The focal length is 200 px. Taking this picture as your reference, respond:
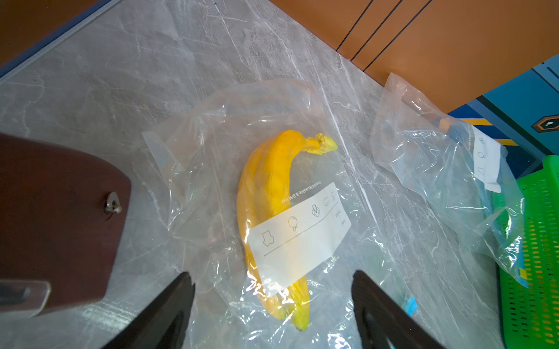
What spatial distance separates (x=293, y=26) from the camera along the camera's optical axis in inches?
14.39

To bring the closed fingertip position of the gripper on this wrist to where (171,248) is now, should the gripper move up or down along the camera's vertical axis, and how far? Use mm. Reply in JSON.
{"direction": "down", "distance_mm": 21}

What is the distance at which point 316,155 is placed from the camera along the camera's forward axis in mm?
292

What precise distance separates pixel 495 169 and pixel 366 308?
1.219 ft

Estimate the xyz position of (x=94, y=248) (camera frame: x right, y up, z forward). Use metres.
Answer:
(-0.131, -0.053, 0.143)

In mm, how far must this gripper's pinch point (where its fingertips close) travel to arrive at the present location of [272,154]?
122

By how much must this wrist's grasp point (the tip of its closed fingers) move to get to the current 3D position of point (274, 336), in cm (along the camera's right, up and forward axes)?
(0.0, -10.9, 10.5)

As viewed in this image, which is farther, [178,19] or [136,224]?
[178,19]

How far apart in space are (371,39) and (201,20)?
1.010 feet

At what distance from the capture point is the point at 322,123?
31.6cm

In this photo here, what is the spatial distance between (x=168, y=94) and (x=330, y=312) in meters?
0.312

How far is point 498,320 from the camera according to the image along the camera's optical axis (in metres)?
0.317

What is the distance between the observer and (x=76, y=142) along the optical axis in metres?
0.193

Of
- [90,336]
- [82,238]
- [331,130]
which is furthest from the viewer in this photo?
[331,130]

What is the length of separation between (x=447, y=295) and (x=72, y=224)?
17.66 inches

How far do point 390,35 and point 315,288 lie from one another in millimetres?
418

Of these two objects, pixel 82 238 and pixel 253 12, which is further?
pixel 253 12

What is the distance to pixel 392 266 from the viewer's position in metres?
0.277

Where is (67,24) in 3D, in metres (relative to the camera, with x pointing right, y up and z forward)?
(-0.237, 0.158, 0.224)

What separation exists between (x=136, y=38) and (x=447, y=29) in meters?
0.473

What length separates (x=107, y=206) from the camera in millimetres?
150

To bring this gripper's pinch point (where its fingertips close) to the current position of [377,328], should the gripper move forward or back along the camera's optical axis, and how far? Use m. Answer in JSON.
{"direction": "back", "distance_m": 0.017}

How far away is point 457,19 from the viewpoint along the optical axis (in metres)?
0.310

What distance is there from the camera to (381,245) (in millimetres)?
283

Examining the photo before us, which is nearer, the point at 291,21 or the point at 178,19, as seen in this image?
the point at 178,19

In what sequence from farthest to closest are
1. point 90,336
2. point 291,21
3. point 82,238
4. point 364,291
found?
point 291,21 > point 90,336 > point 82,238 > point 364,291

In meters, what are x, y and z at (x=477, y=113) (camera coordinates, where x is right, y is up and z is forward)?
(0.425, 0.113, 0.407)
